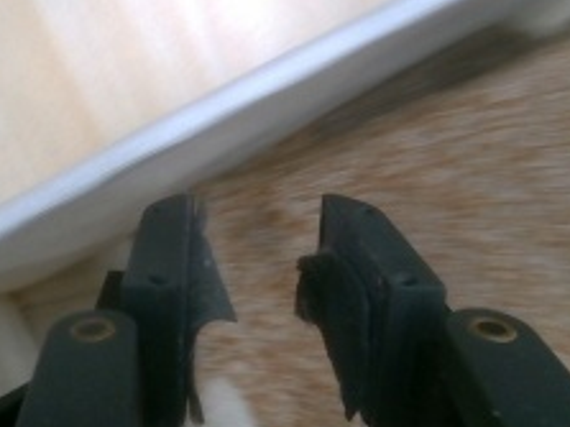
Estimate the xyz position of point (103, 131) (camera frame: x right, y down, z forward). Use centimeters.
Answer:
(-6.2, -2.8, 18.3)

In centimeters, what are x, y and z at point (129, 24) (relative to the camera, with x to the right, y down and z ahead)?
(-5.4, -6.6, 18.5)

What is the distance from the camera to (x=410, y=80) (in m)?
0.193

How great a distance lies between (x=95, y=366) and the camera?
0.204 feet

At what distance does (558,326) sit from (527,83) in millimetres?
81

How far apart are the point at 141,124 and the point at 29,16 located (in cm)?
5.5

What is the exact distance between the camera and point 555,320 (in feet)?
0.636

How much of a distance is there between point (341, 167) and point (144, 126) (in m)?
0.068

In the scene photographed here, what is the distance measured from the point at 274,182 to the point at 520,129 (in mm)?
84

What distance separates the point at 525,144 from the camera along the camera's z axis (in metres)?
0.197

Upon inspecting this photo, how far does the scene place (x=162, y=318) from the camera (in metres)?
0.075

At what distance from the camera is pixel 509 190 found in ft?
0.643

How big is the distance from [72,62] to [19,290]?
0.079 metres

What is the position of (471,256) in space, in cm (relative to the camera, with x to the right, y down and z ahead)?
(6.0, 1.4, 19.1)

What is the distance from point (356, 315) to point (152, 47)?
0.444 ft

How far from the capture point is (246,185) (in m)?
0.184

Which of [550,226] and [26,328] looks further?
[550,226]

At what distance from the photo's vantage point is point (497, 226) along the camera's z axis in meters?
0.194

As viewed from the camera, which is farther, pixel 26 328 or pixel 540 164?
pixel 540 164

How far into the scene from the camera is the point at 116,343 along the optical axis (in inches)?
2.61

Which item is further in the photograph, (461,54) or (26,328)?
(461,54)
